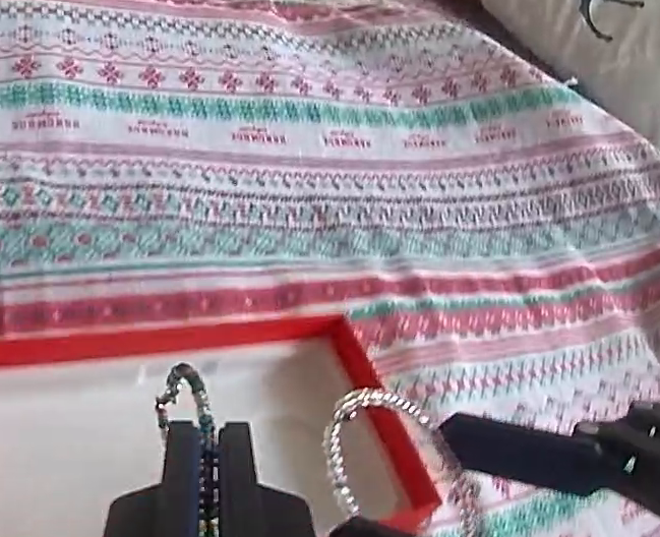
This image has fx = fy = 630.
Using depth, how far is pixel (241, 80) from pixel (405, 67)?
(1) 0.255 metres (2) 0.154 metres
2
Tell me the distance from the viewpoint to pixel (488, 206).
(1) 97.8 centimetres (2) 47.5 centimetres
2
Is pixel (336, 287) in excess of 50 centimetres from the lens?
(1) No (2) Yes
1
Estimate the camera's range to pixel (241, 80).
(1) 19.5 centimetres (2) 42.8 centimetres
2
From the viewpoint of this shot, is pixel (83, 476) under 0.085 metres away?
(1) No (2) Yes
1
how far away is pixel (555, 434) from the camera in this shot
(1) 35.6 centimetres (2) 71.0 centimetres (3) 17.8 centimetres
3
